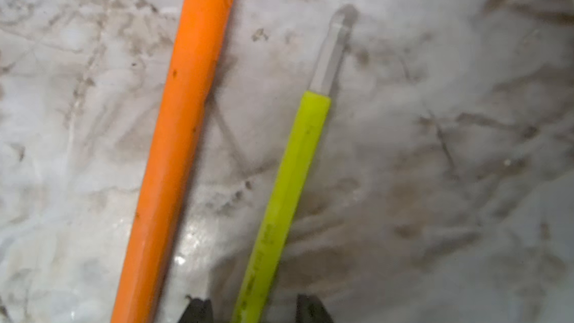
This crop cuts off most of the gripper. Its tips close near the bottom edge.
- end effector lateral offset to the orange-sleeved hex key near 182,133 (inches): left: 0.8
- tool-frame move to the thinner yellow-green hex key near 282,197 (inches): right: 0.2; up: 1.2; forward: 0.4
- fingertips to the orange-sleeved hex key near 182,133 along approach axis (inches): 0.5
